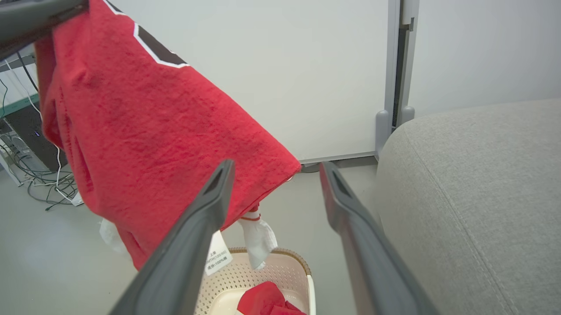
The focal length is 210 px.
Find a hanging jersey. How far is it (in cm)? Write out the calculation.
Pixel: (145, 131)
Edge pixels: (76, 179), (204, 77)
Apparent size = sqrt((204 - 76)^2 + (179 - 77)^2) = 164 px
Physical size: about 11.6 cm
Depth = focal length * physical size / apparent size = 210 * 11.6 / 164 = 14.9 cm
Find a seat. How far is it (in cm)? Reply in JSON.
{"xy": [473, 196], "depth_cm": 25.0}
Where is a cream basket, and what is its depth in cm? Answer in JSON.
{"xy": [289, 271], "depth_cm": 47.0}
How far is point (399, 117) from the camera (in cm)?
70.9
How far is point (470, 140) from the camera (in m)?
0.32
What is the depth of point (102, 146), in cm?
13.7
